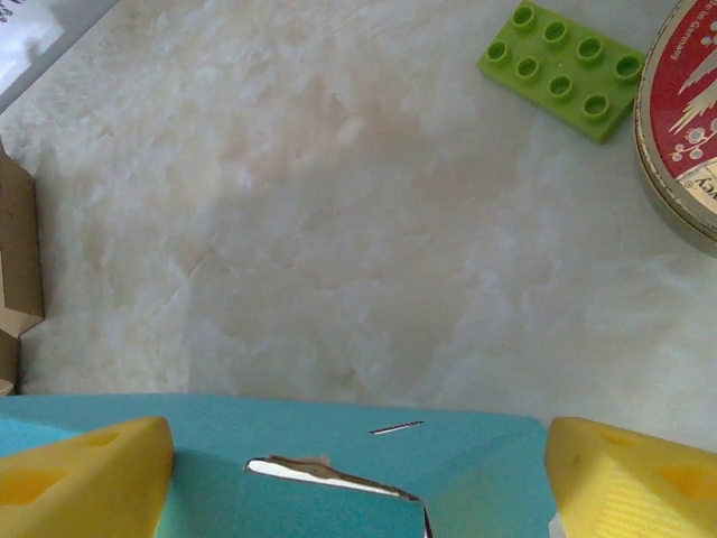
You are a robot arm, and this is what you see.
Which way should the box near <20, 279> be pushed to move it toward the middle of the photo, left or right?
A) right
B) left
A
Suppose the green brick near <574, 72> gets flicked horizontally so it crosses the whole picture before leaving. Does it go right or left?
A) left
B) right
A
